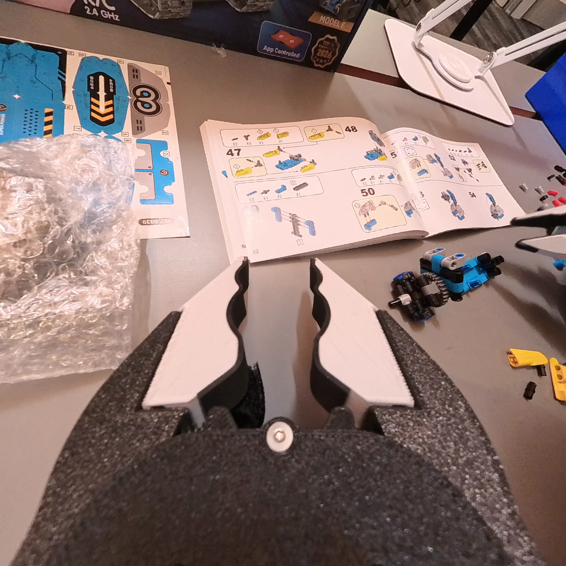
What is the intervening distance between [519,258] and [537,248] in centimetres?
8.3

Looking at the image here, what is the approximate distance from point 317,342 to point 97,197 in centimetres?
12.8

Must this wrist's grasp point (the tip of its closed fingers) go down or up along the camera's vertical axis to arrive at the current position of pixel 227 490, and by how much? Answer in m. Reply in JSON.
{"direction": "down", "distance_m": 0.053}

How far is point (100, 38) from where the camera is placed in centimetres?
19.6

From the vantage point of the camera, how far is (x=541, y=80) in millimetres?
420

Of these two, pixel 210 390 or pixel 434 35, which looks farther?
pixel 434 35

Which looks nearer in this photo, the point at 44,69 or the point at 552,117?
the point at 44,69

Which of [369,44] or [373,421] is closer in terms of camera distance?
[373,421]

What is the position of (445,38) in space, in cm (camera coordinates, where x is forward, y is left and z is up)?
(42.4, -29.0, 43.6)

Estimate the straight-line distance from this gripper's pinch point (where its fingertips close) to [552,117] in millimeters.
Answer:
606

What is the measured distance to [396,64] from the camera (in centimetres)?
33.4

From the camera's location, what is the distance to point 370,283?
195 mm

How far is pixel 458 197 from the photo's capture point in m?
0.25

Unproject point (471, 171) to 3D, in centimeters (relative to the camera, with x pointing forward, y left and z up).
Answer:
(29.6, -23.5, 13.9)

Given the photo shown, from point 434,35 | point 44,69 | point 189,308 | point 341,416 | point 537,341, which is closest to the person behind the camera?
point 341,416

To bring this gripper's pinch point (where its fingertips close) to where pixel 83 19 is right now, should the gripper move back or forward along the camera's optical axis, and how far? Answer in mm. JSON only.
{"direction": "forward", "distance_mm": 44}

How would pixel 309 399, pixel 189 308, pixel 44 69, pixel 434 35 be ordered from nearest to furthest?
pixel 189 308
pixel 309 399
pixel 44 69
pixel 434 35

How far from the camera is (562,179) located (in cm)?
36.1

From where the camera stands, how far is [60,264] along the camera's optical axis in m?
0.10

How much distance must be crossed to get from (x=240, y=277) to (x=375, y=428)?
8.2 cm

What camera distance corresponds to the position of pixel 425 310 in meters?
0.18

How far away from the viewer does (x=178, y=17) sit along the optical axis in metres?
0.21

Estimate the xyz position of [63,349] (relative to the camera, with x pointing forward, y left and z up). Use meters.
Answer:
(0.105, 0.097, -0.029)

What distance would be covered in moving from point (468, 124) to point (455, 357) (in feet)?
1.14

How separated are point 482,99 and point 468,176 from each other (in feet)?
0.66

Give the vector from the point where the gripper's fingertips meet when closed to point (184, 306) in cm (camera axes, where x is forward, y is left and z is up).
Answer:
(-5.8, 3.9, -2.4)

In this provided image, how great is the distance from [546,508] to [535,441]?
4.2cm
